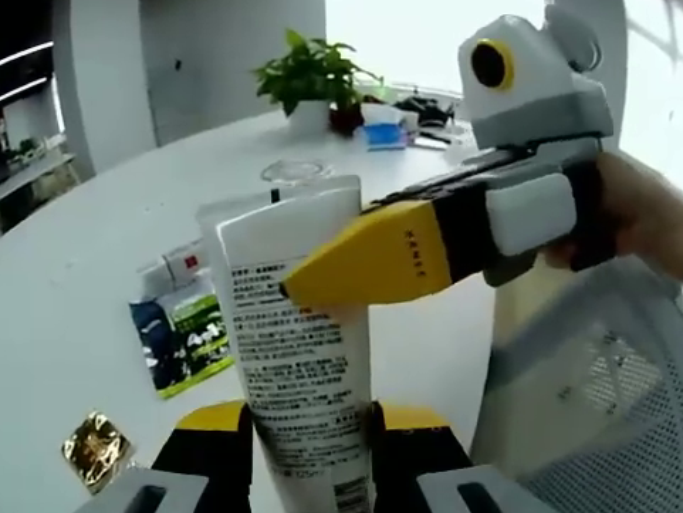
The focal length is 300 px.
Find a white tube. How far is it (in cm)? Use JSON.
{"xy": [294, 380], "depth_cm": 9.7}
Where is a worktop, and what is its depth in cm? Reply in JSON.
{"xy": [74, 309], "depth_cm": 32.1}
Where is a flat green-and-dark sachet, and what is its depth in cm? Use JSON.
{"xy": [181, 337], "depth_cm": 28.0}
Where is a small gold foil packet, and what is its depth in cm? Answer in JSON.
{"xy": [95, 444], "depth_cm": 18.4}
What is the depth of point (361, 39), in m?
1.721
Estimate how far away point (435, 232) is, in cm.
7.8
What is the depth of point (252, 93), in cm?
234.1
